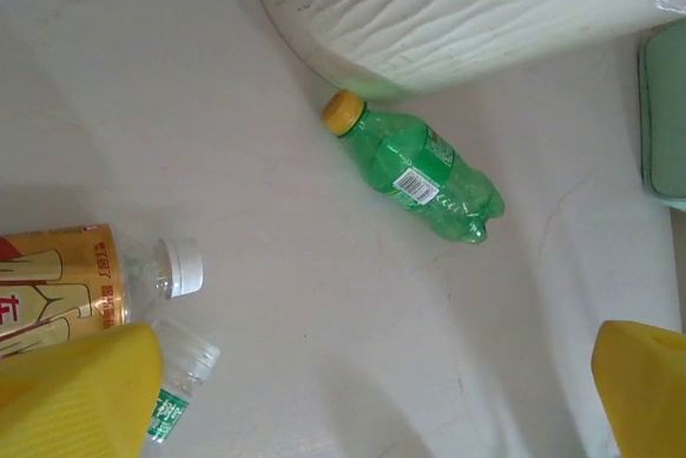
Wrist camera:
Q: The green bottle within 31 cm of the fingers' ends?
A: Yes.
